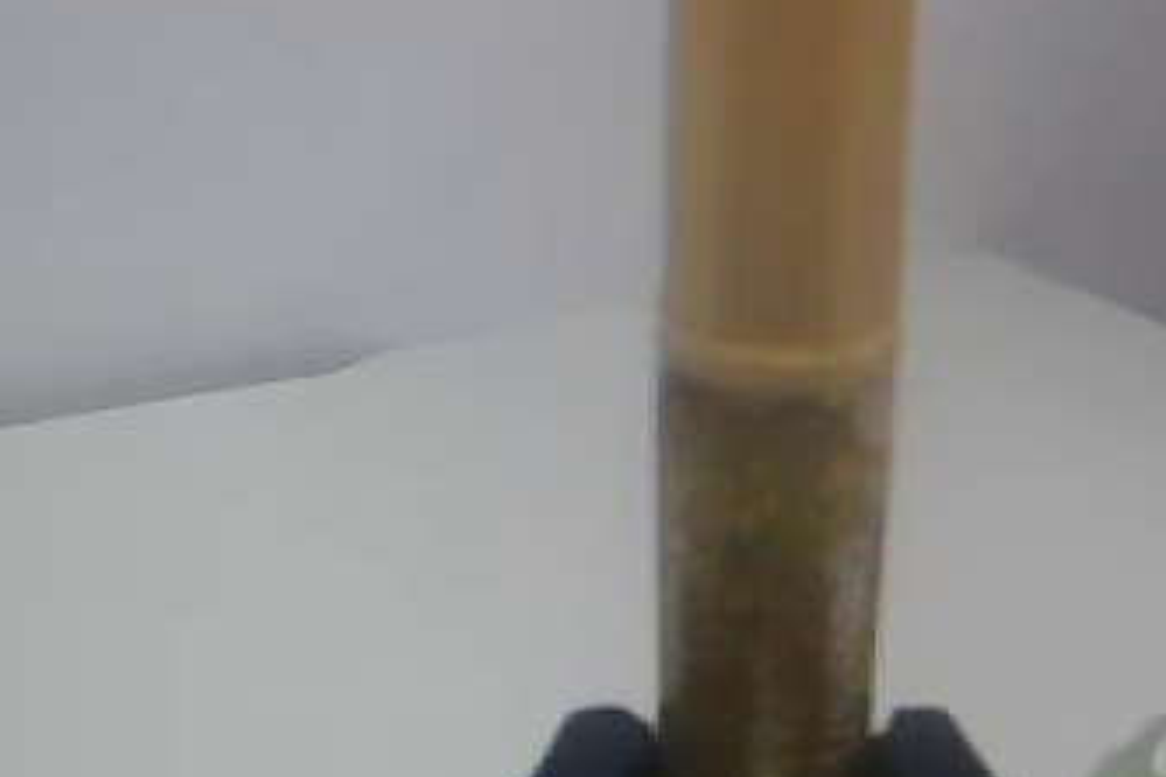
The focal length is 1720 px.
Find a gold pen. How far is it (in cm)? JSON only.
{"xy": [793, 295], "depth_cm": 9.3}
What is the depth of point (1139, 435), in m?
0.84
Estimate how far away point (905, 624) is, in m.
0.66
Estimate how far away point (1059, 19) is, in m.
1.09
